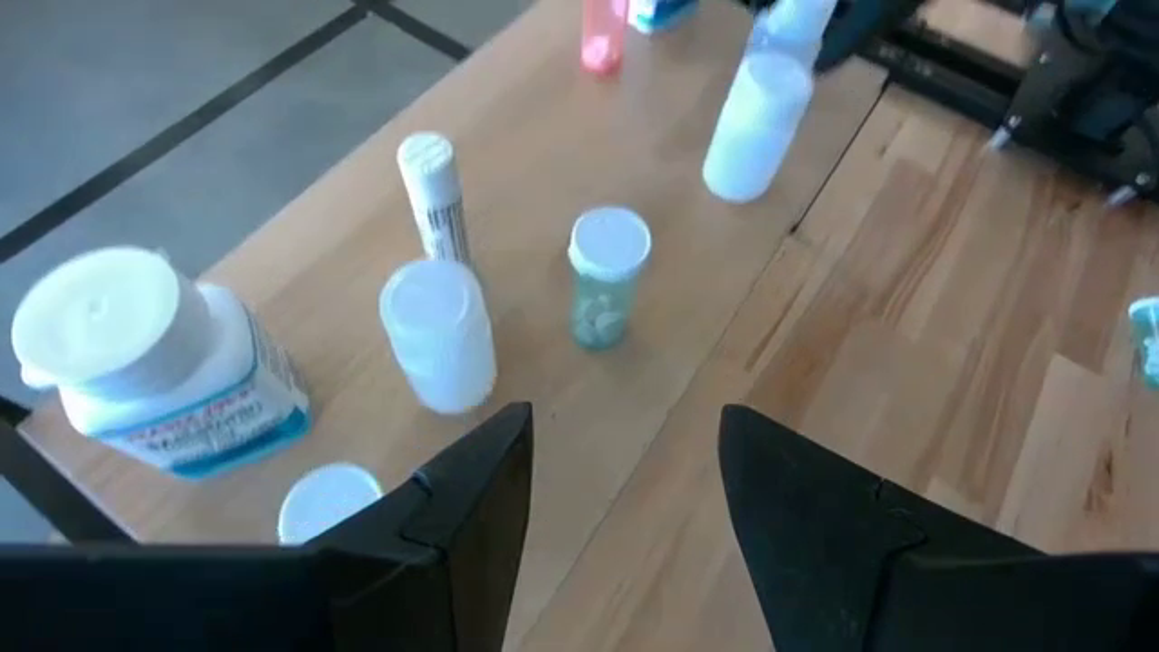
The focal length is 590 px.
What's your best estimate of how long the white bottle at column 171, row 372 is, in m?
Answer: The real-world length of the white bottle at column 171, row 372 comes to approximately 0.083m.
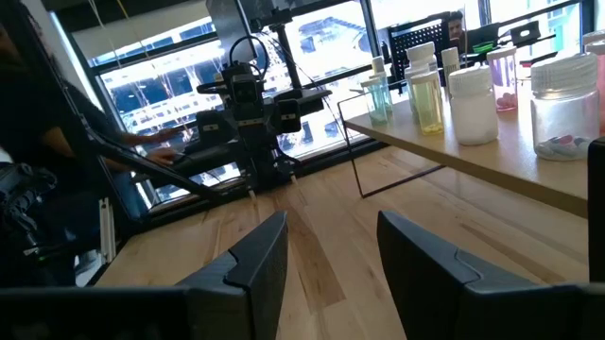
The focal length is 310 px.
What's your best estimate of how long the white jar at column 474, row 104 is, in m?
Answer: The real-world length of the white jar at column 474, row 104 comes to approximately 0.064m.
